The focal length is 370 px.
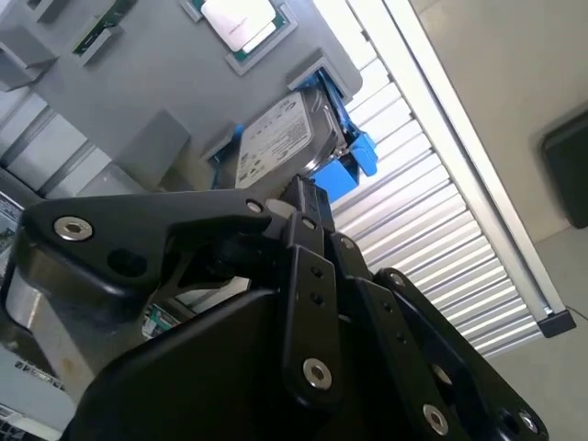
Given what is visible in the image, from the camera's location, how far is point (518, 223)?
38.5cm

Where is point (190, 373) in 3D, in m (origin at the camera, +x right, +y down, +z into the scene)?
(-0.018, 0.027, 0.063)

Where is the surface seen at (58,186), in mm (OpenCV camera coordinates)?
(-233, -31, 359)

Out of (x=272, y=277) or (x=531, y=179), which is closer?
(x=272, y=277)

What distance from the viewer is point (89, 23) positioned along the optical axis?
261 millimetres

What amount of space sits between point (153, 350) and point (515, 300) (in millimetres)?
489

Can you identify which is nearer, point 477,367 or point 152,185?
point 477,367

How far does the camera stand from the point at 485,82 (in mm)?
1059

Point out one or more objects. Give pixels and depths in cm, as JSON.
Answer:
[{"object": "disk", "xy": [276, 138], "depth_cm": 23.8}]

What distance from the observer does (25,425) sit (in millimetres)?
270

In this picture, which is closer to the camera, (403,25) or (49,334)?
(49,334)

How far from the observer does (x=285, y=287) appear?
88 mm

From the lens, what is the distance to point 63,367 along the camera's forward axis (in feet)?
0.217

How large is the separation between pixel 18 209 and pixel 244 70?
0.877 feet

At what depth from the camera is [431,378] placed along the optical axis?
78 millimetres

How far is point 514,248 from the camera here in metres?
0.403

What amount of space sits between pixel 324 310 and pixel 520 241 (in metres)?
0.394
